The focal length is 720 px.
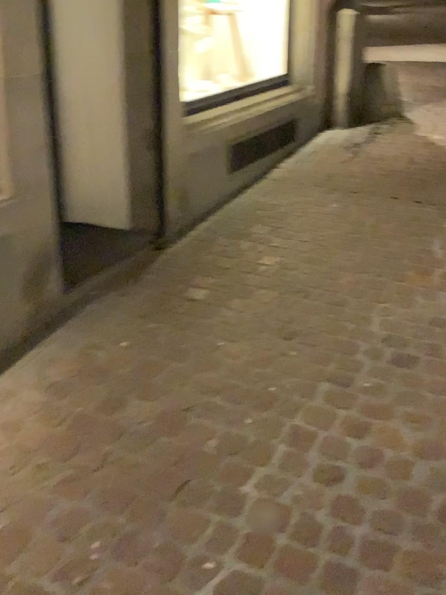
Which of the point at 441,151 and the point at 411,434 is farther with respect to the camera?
the point at 441,151

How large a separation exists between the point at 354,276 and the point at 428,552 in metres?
1.47

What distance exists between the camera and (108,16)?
307 cm

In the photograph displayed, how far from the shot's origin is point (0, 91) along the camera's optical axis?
2.26 metres

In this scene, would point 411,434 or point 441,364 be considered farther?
point 441,364

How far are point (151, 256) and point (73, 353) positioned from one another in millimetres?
825

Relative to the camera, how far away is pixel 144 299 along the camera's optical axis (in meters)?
2.83

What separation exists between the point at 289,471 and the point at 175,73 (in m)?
1.98

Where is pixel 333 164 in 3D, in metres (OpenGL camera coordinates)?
(0.70, 0.83, -4.43)

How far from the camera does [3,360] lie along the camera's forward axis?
247 centimetres

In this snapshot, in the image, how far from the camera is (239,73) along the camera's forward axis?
480 centimetres

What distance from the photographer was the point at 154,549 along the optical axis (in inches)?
68.6

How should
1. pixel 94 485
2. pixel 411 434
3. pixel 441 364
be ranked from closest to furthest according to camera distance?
pixel 94 485 < pixel 411 434 < pixel 441 364

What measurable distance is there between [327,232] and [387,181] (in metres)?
0.89

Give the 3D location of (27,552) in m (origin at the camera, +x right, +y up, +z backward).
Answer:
(-0.46, -0.60, -1.74)

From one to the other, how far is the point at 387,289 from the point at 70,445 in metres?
1.45

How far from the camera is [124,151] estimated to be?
3.25 m

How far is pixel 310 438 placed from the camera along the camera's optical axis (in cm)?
210

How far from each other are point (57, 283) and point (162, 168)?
33.4 inches

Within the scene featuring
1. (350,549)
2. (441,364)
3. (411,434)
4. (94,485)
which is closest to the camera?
(350,549)

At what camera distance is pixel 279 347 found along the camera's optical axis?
2.53m

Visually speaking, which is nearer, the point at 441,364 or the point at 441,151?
the point at 441,364

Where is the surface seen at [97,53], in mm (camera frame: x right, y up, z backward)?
(-564, 1095, -3160)
